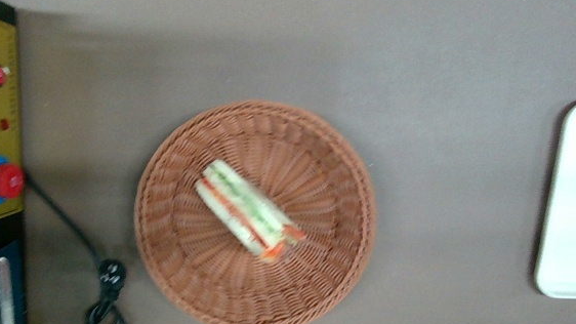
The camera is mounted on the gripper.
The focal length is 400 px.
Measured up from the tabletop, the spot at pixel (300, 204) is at 1.6 cm.
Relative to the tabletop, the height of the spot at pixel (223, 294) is 1.8 cm.
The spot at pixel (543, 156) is 0.0 cm above the tabletop.
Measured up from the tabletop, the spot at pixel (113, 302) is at 2.0 cm.
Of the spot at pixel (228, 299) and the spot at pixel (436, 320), the spot at pixel (228, 299) is higher.
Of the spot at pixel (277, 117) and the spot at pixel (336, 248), the spot at pixel (336, 248) is lower.
